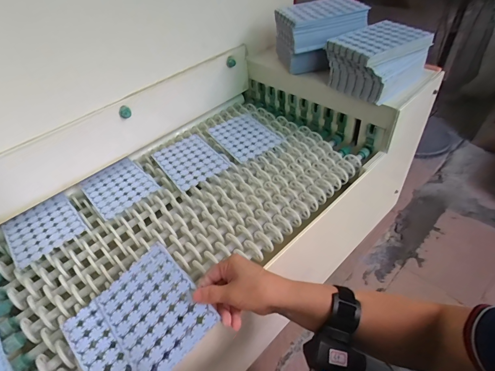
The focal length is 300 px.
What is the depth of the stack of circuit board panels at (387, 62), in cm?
59.9
